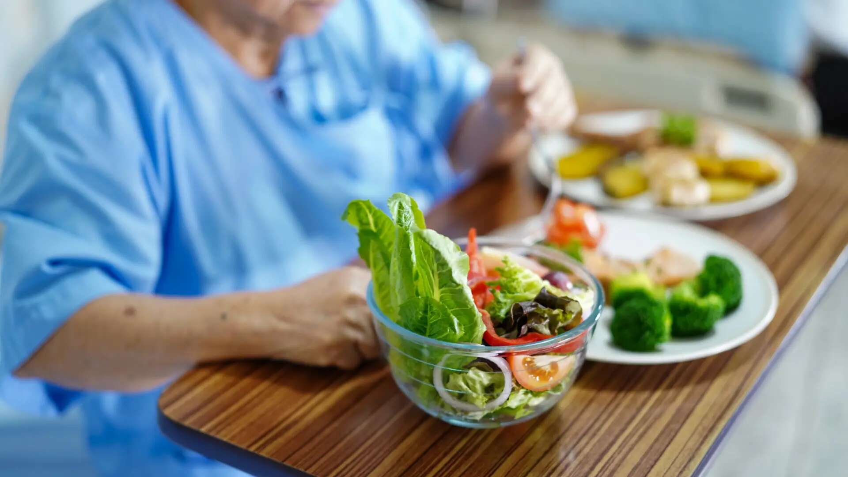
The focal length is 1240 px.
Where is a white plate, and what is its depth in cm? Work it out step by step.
Position in the image: (696, 247)
Edge pixels: (503, 229), (770, 318)
Size in the image = sqrt((770 - 503)^2 + (318 - 229)^2) = 281 px
Actual size: about 23.4 cm
Distance from the camera = focal length * actual size / size in the image = 1240 * 23.4 / 281 = 103.3 cm
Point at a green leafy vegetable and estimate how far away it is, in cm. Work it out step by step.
Position in the image: (416, 273)
Edge pixels: (365, 200), (467, 341)
Size in the image = sqrt((467 - 365)^2 + (341 - 200)^2) = 174 px
Actual size: about 11.4 cm
Distance from the camera = focal length * actual size / size in the image = 1240 * 11.4 / 174 = 81.2 cm
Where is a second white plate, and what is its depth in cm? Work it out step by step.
Position in the image: (647, 202)
Edge pixels: (530, 156), (795, 179)
Size in the image = sqrt((795 - 530)^2 + (179 - 156)^2) = 266 px
Actual size: about 26.9 cm
Distance from the camera = focal length * actual size / size in the image = 1240 * 26.9 / 266 = 125.4 cm
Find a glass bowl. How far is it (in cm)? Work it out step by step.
Position in the image: (493, 368)
Edge pixels: (401, 390), (600, 313)
Size in the image = sqrt((600 - 401)^2 + (390 - 313)^2) = 213 px
Actual size: about 14.3 cm
Distance from the camera = focal length * actual size / size in the image = 1240 * 14.3 / 213 = 83.2 cm
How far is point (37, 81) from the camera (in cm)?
101.0
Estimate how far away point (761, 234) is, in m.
1.12
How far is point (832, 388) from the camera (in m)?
1.51
